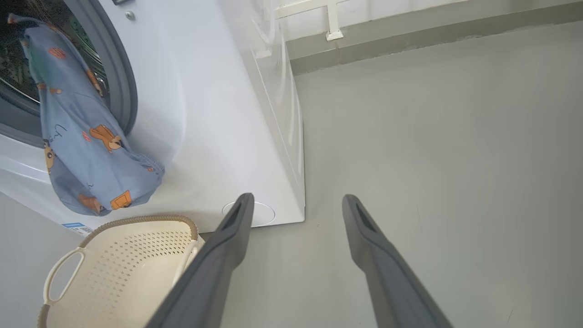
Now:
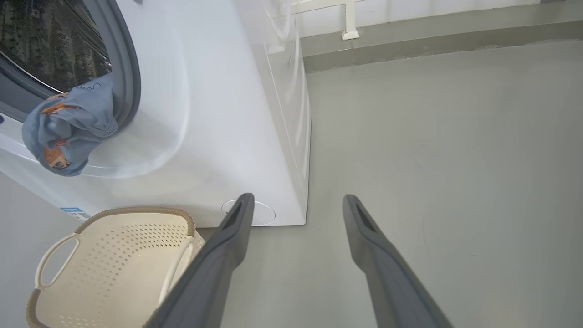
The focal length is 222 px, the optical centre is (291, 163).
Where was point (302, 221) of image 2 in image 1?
[301, 218]
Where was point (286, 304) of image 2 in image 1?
[292, 298]
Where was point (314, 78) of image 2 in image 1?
[302, 79]
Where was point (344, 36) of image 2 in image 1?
[328, 37]
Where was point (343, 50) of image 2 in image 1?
[328, 51]
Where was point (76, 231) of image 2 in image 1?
[80, 245]
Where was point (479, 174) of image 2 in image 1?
[466, 159]
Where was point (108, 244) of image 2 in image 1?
[113, 256]
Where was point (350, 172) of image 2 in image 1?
[344, 168]
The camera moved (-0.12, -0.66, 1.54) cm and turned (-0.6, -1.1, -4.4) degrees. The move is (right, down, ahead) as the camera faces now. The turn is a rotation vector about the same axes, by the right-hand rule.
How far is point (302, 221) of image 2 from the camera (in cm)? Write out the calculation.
Same point in image 1: (301, 218)
Lens distortion: small
Corrected for the turn = (301, 218) rotated by (0.6, 1.1, 4.4) degrees = (301, 216)
Shift in y = 216 − 221 = -5 px, too small to triangulate
Estimated depth ≈ 43.3 cm
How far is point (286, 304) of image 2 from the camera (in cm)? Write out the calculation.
Same point in image 1: (292, 298)
Lens distortion: small
Corrected for the turn = (292, 298) rotated by (0.6, 1.1, 4.4) degrees = (286, 295)
Shift in y = 295 − 304 = -9 px, too small to triangulate
Estimated depth ≈ 36.4 cm
